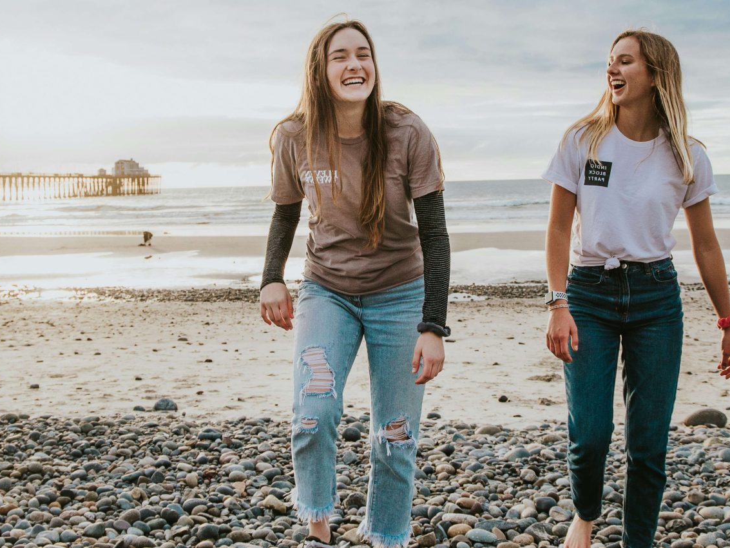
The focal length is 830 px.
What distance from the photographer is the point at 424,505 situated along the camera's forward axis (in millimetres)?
4009

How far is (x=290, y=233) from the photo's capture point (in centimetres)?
319

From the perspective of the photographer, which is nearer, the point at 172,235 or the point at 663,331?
the point at 663,331

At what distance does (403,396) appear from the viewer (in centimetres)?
297

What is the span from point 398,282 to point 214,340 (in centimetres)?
656

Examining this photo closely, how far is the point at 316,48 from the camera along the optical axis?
9.68 feet

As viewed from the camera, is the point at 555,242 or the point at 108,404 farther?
the point at 108,404

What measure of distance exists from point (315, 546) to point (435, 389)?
152 inches

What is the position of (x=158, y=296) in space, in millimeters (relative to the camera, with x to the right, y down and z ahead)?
(-3465, 373, 13700)

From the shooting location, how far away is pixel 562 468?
4593mm

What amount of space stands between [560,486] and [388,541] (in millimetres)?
1550

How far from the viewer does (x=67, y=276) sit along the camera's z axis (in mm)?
17352

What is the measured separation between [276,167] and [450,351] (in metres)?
5.78

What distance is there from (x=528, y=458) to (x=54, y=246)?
24.3 meters

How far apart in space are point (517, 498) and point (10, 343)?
6.77 m

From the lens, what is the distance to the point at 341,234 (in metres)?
2.97

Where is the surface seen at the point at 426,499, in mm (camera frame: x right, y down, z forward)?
(301, 1113, 4130)

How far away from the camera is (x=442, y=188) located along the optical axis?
2.76 m

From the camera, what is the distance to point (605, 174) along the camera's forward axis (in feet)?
9.97

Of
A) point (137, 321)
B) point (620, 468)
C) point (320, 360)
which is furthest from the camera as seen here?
point (137, 321)

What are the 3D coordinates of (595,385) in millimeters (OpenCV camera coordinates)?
(815, 396, 3034)

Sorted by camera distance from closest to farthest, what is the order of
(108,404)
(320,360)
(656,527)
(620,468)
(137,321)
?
(320,360) → (656,527) → (620,468) → (108,404) → (137,321)
